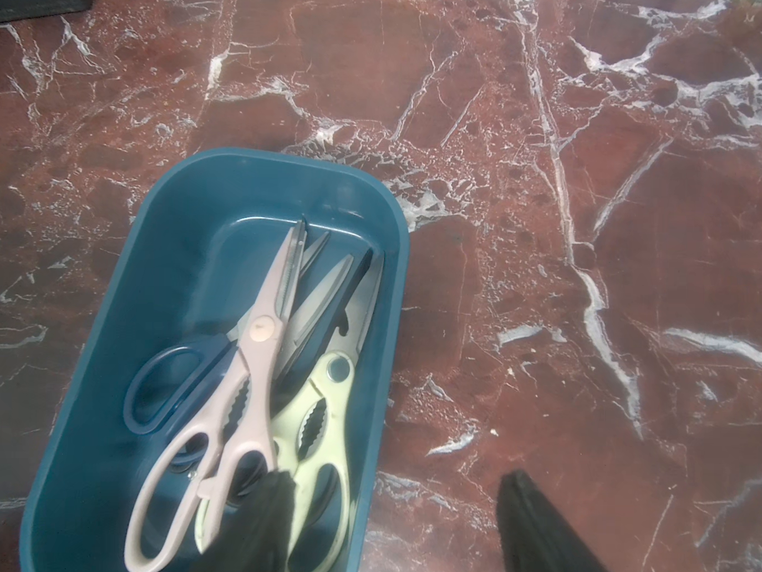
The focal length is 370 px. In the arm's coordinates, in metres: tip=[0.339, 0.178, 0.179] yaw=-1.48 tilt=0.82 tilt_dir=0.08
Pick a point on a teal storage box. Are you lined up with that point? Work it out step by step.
Teal storage box: pixel (216, 158)
Where the gripper would land if it went straight down: (391, 451)
Offset right in the picture: about -0.115 m
Offset up in the picture: about 0.164 m
Picture right, in the arm's axes = (cos(yaw), sin(yaw)) = (cos(-1.48), sin(-1.48)) = (0.091, -0.996)
Picture up, in the arm's axes = (-sin(yaw), cos(yaw)) = (0.996, 0.091)
Move = offset right * picture right + offset up * picture up = -0.115 * (0.091, -0.996) + 0.164 * (0.996, 0.091) = (0.153, 0.129) m
New position = tip + move = (0.339, 0.178) + (0.153, 0.129) = (0.492, 0.307) m
Distance to move = sqrt(0.153^2 + 0.129^2) = 0.200 m
Lined up (within 0.02 m)? 0.200 >= 0.02, so no
